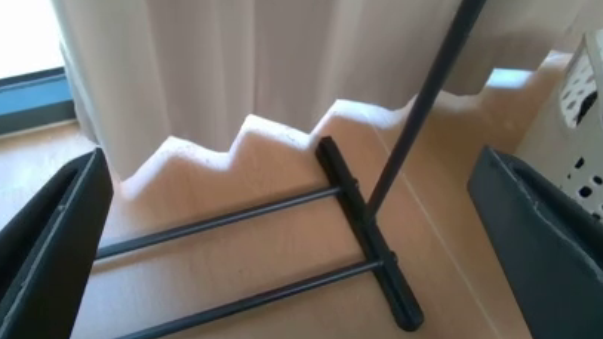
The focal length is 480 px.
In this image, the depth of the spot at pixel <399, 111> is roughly 113.5cm.
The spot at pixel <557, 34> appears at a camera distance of 112.9cm.
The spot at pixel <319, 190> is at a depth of 96.8cm.
